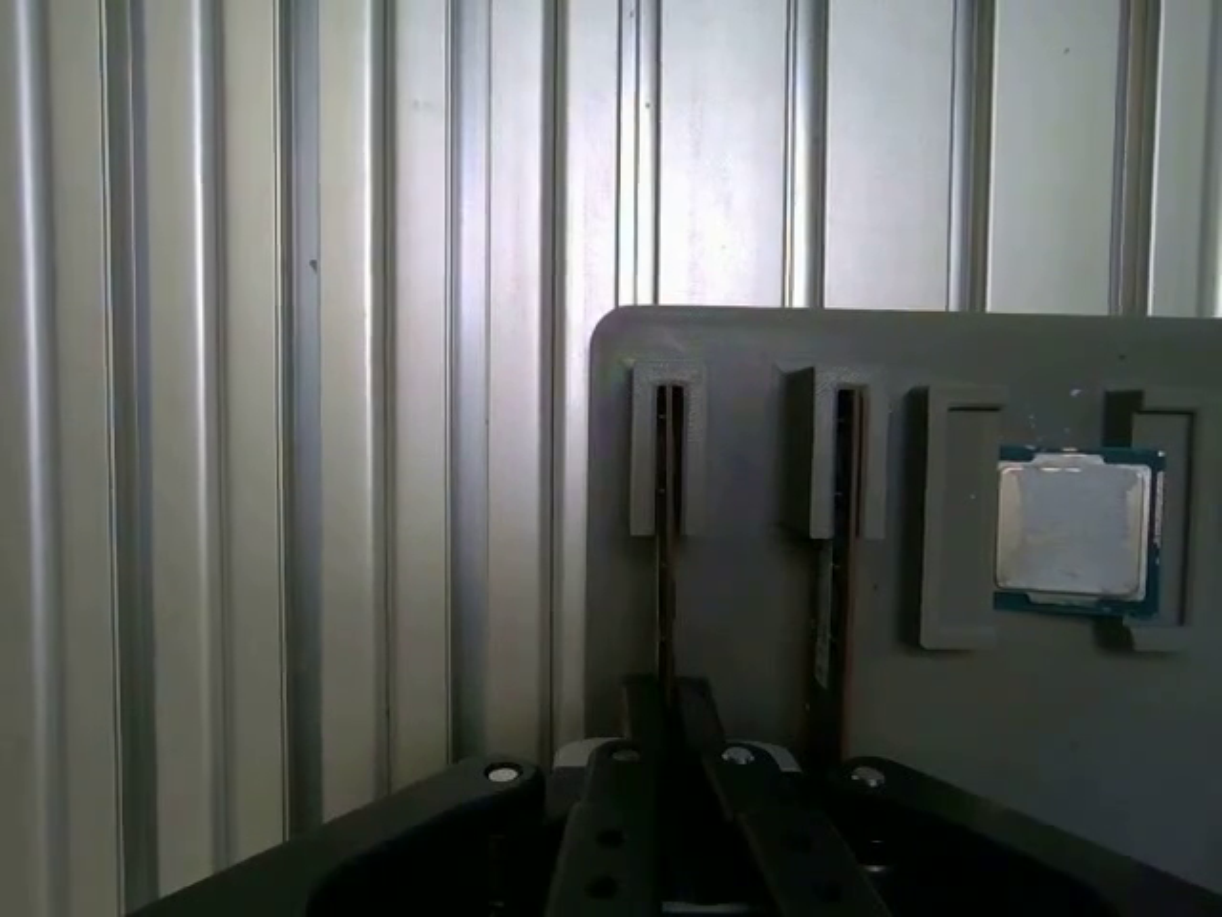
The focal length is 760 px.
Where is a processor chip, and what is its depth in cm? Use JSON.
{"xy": [1079, 511], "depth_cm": 16.2}
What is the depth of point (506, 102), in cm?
17.3
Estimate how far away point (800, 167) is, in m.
0.175
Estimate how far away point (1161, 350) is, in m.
0.169
